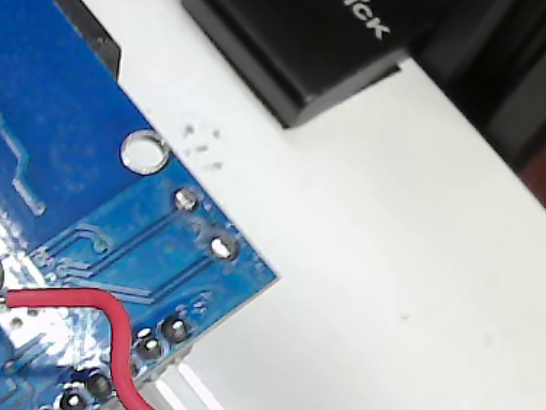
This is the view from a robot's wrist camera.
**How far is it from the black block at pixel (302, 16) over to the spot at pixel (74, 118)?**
About 0.104 m

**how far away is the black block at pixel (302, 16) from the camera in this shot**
About 0.252 m

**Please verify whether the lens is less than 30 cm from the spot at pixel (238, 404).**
Yep

